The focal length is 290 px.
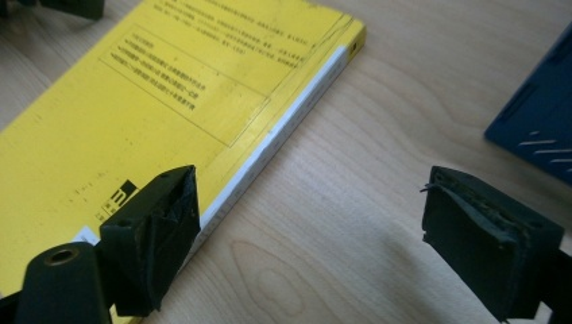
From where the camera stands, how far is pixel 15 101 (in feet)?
0.708

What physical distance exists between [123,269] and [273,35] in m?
0.148

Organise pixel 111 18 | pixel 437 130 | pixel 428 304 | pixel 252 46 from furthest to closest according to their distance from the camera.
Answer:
pixel 111 18 → pixel 252 46 → pixel 437 130 → pixel 428 304

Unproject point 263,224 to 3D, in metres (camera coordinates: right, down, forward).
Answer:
(-0.010, 0.031, 0.144)

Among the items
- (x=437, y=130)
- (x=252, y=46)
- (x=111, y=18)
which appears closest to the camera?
(x=437, y=130)

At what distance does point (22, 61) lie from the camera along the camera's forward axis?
9.26 inches

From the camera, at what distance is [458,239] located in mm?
75

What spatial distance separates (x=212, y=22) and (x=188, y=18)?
0.019m

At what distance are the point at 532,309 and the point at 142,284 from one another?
8.3 centimetres

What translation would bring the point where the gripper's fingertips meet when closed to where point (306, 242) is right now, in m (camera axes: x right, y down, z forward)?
(0.001, 0.031, 0.024)

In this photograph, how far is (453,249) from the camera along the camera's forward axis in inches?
3.03

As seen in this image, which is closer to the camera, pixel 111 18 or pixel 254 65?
pixel 254 65

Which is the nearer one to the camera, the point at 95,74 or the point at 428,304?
the point at 428,304

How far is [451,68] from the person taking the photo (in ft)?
0.526

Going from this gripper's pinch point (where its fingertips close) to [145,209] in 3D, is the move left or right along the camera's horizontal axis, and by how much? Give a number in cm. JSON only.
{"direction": "left", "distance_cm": 4.1}

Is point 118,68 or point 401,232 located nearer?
point 401,232

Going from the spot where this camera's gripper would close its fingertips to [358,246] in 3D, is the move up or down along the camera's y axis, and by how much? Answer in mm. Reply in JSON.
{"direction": "down", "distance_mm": 32}

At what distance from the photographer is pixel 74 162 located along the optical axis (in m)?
0.159

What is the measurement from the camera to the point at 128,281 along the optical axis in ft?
0.207

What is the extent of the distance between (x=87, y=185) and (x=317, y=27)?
152mm

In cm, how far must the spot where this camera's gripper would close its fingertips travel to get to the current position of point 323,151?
4.5

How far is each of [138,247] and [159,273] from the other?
0.012 m

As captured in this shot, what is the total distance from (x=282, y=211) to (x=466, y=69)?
0.125 metres

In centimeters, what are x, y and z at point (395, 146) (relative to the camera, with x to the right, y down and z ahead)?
(5.6, -0.8, 14.8)

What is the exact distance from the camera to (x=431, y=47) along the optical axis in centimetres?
16.8

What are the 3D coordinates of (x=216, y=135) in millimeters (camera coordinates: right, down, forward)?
(-35, -13, 151)

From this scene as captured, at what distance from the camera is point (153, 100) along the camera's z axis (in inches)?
6.54
